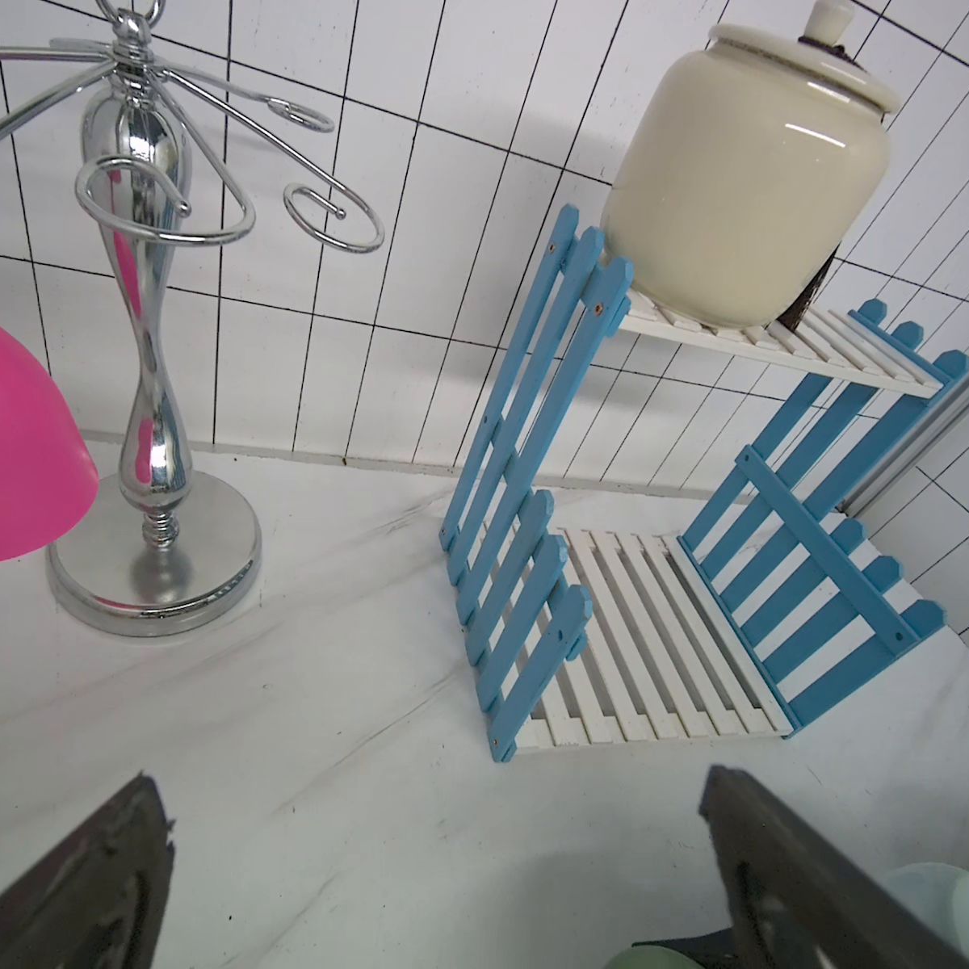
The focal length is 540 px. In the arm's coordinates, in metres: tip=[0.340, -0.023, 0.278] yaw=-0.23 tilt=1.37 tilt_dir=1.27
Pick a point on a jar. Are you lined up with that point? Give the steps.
Jar: at (757, 159)
Where the gripper would land if lowered straight down: below the image
Offset right in the image ≈ 0.137 m
Offset up in the image ≈ 0.247 m
Image right, in the arm's axes = (cos(yaw), sin(yaw)) = (cos(-0.23), sin(-0.23)) = (0.974, -0.228)
Image up, in the arm's axes = (-sin(yaw), cos(yaw)) = (0.228, 0.974)
Move = offset right × image right + offset up × image up = 0.137 × (0.974, -0.228) + 0.247 × (0.228, 0.974) = (0.190, 0.209) m
New position = tip + move = (0.340, -0.023) + (0.190, 0.209) = (0.530, 0.186) m
Length of the move = √(0.190² + 0.209²) = 0.282 m
Lined up (within 0.02 m)? 0.282 ≥ 0.02, so no
